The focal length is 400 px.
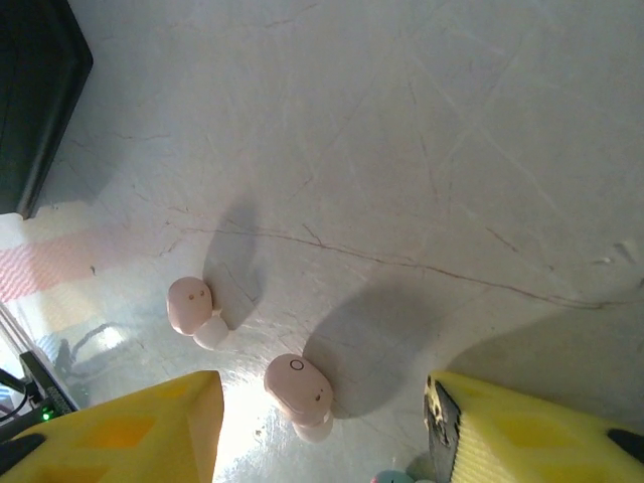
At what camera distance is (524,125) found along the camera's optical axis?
6.5 centimetres

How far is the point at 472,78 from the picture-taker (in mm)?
68

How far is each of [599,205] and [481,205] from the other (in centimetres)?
1.8

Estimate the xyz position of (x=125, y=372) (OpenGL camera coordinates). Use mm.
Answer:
(-116, -79, -237)

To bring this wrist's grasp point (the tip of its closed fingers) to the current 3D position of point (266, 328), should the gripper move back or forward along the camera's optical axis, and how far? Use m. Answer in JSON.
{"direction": "forward", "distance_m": 0.037}

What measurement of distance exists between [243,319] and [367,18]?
3.90 inches

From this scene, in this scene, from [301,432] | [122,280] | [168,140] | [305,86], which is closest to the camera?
[305,86]

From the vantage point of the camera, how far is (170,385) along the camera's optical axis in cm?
8.2

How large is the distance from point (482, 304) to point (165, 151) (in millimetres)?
113

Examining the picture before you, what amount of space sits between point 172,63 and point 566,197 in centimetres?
11.3

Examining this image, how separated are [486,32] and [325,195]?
48mm

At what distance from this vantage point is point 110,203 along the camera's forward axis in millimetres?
181

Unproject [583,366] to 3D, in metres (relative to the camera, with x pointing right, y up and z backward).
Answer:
(0.048, -0.022, -0.070)

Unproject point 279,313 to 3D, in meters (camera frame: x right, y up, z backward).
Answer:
(-0.012, -0.022, -0.123)

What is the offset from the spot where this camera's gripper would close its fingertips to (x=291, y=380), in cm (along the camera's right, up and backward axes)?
(-0.9, -0.4, -1.8)

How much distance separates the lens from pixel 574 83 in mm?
60

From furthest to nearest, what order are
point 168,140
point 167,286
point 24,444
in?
point 167,286, point 168,140, point 24,444

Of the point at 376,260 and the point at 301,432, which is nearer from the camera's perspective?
the point at 376,260

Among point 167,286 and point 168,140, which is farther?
point 167,286

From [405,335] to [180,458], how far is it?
0.054m

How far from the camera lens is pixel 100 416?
0.070 m

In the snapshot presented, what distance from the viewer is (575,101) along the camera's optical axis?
6.0 cm

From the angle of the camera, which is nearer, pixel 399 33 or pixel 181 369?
pixel 399 33

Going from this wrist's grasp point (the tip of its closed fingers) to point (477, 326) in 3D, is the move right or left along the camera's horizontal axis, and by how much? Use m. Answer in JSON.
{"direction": "right", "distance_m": 0.032}

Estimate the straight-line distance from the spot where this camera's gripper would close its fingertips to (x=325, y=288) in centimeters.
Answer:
2.7

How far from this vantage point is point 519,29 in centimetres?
6.2

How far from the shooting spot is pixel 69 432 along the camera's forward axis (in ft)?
0.211
